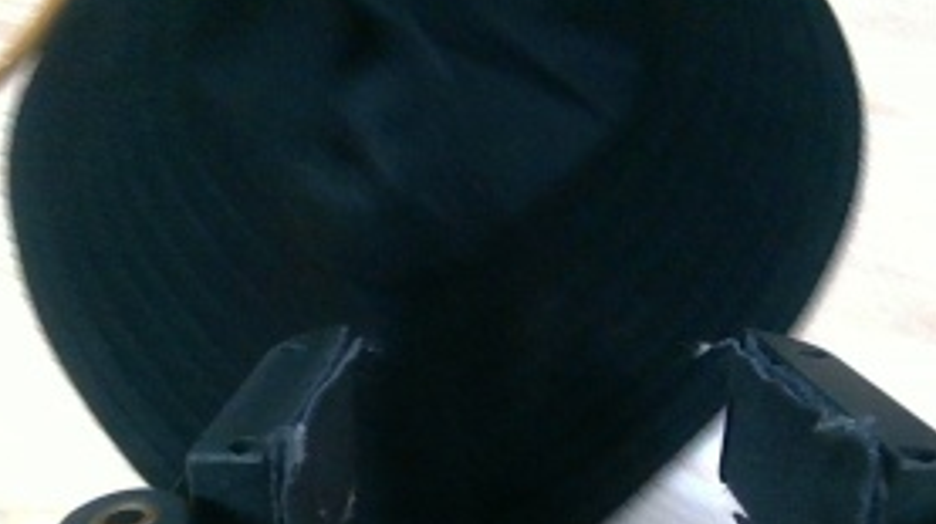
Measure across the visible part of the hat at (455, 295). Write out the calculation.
Physical size ~ 20.1 cm
Edges: (32, 295), (809, 295)
Size in the image = 809 - 32 = 777 px
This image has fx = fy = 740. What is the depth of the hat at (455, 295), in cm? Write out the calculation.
Depth = focal length * physical size / size in the image = 740 * 20.1 / 777 = 19.1 cm
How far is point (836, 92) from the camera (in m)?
0.22
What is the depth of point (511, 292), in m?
0.18
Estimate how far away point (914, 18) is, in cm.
24.3
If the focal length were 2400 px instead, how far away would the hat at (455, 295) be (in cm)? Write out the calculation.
Depth = focal length * physical size / size in the image = 2400 * 20.1 / 777 = 62.1 cm
